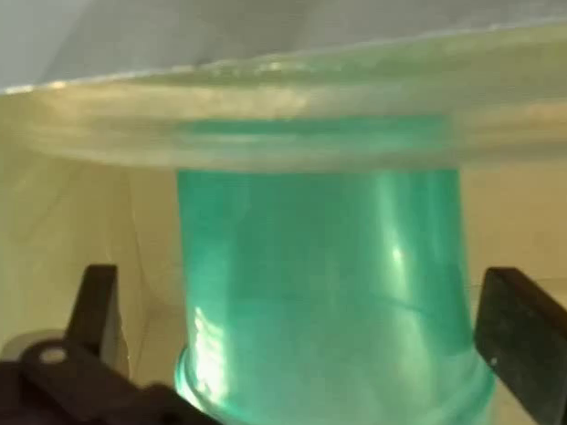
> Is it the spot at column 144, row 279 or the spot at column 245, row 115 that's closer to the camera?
spot at column 245, row 115
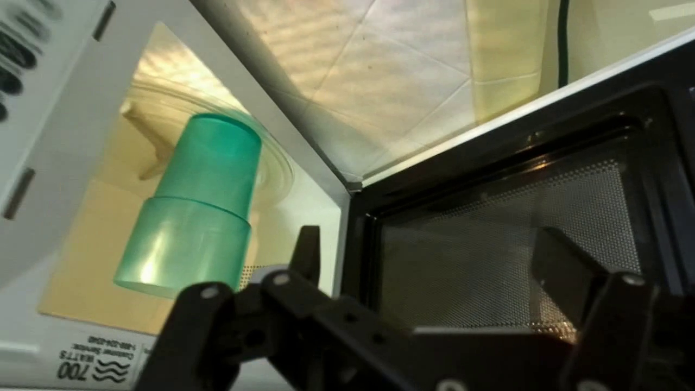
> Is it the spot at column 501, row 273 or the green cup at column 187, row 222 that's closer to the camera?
green cup at column 187, row 222
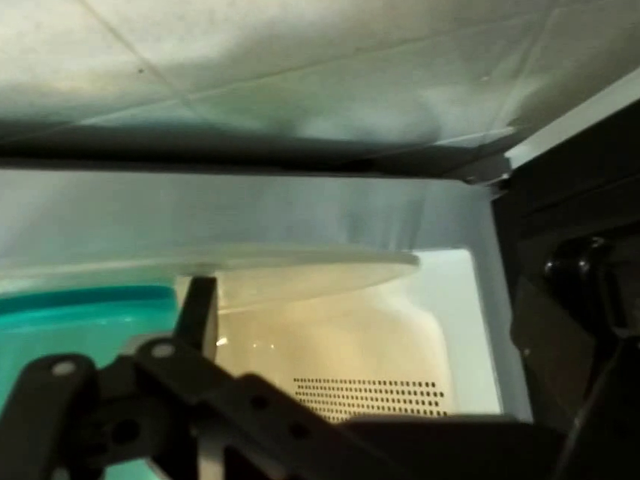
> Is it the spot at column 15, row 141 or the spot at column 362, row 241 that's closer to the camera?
spot at column 15, row 141
